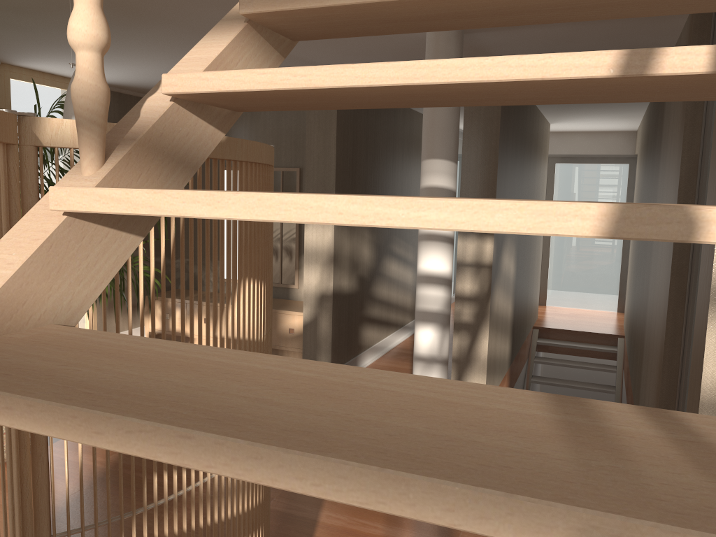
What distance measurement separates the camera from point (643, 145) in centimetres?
610

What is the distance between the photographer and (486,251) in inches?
169

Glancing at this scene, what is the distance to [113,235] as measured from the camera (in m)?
0.86

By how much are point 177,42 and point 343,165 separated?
4.98ft

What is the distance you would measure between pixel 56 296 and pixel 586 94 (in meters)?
0.73

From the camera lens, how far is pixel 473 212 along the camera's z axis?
564mm

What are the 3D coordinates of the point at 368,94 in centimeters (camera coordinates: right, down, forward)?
(1, -25, 88)

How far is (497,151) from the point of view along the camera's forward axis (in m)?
4.19

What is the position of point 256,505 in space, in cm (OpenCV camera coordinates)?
(-27, 63, 166)

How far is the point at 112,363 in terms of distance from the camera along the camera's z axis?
2.00ft

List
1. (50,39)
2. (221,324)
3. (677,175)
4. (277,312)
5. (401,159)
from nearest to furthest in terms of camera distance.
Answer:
(221,324), (677,175), (50,39), (277,312), (401,159)

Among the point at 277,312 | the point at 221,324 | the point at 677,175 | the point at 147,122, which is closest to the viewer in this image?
the point at 147,122

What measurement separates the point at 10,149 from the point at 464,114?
3568mm

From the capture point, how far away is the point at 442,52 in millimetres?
3268

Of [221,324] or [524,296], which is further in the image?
[524,296]

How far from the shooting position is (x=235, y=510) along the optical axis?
1.53m

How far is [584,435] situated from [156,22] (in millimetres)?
3466

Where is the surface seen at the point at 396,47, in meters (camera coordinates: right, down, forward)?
(0.23, -1.34, 3.77)

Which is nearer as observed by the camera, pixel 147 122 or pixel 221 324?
pixel 147 122

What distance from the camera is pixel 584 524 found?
349 mm

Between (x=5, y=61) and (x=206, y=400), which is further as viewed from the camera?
(x=5, y=61)

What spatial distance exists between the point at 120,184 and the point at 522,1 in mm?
677

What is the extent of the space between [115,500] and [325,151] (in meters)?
2.76
